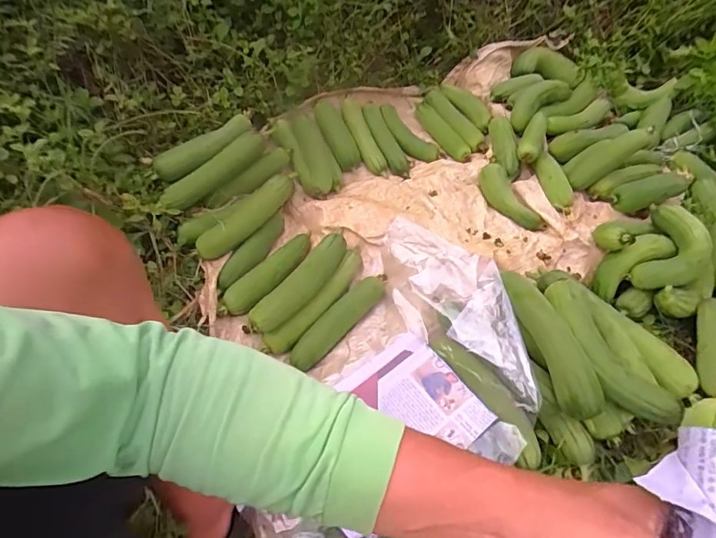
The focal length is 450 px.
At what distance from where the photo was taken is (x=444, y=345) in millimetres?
757

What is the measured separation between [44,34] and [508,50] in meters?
1.08

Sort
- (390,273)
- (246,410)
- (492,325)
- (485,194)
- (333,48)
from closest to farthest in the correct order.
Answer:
(246,410)
(492,325)
(390,273)
(485,194)
(333,48)

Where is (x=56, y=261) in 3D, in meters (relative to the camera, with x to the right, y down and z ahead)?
(-0.240, -0.006, 0.362)

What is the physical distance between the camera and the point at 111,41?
0.97 metres

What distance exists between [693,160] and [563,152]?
0.943 ft

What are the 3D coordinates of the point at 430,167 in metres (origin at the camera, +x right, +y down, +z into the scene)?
(0.165, -0.229, 1.031)

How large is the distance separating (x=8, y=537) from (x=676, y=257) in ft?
3.13

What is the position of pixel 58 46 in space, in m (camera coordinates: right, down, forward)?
(-0.610, -0.452, 0.924)

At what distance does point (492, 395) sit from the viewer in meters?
0.69

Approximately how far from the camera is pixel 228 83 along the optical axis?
40.53 inches

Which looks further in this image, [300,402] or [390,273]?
[390,273]

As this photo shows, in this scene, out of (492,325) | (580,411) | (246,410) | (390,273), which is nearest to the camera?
(246,410)

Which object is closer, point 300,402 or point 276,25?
point 300,402

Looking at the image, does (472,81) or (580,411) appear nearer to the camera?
(580,411)

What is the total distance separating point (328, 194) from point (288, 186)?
9.0cm

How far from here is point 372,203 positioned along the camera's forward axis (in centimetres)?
99.0

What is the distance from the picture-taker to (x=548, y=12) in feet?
3.90

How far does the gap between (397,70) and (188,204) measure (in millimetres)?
619

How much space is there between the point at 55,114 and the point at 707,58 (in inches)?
56.61

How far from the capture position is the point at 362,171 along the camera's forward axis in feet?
3.52

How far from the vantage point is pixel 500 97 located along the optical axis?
1127 millimetres

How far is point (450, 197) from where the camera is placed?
0.95 meters
